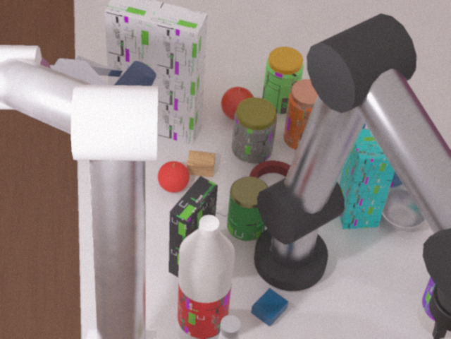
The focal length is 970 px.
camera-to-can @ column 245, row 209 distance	177 cm
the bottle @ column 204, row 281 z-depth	152 cm
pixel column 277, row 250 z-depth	175 cm
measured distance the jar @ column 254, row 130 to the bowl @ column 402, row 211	33 cm
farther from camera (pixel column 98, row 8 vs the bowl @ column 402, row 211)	pixel column 98, row 8
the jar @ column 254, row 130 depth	189 cm
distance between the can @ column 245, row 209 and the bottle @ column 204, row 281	27 cm
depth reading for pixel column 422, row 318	174 cm
